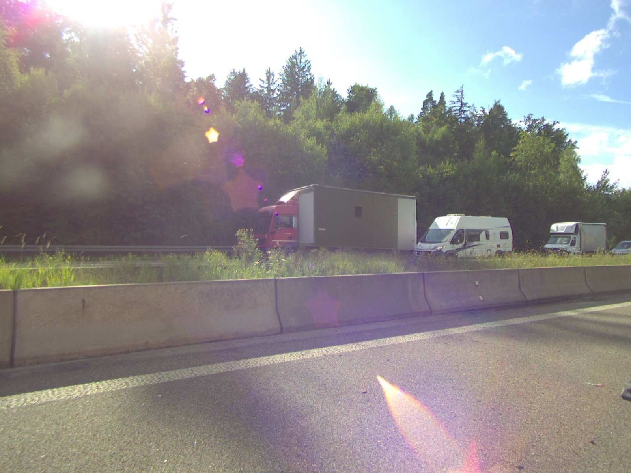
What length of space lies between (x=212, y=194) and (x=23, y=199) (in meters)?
11.4

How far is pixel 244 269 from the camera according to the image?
6.53 m

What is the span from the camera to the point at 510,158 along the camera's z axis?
52.2m

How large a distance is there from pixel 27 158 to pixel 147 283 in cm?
2049

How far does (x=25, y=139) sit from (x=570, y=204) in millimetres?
61003

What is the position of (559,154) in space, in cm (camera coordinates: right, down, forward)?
(3459, -1126, 5735)

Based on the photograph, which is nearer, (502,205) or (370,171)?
(370,171)

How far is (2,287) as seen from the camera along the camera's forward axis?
172 inches

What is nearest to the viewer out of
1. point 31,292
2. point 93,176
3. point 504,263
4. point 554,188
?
point 31,292

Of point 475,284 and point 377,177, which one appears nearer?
point 475,284

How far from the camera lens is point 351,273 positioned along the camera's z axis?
7.33 meters

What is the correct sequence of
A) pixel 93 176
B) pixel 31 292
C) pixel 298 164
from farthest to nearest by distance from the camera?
pixel 298 164, pixel 93 176, pixel 31 292

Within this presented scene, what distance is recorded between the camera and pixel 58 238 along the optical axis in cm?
2260

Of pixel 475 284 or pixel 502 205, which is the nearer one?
pixel 475 284

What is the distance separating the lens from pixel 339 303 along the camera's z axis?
703 cm

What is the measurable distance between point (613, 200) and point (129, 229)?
77.8 m

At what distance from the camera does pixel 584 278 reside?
1230 cm

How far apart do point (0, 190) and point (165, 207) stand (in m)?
9.10

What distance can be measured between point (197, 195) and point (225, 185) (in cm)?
212

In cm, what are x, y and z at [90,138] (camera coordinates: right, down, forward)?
(-1326, -558, 2226)

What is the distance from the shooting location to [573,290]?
11.6 metres

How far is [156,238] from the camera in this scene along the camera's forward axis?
2625cm

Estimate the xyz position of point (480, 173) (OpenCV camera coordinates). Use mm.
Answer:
(19332, -7157, 46976)
